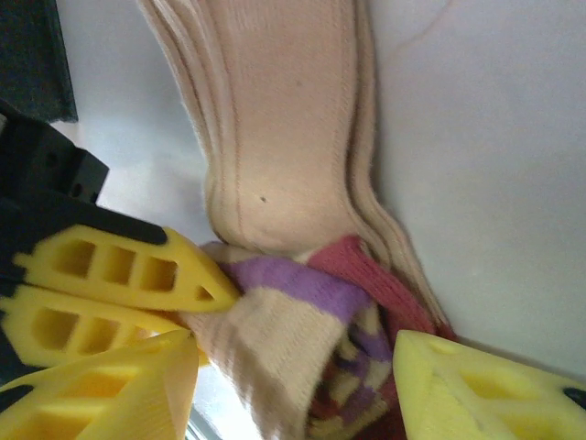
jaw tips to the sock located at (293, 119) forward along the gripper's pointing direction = 36 millimetres.
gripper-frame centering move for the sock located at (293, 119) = Left by 1 millimetre and up by 52 millimetres.
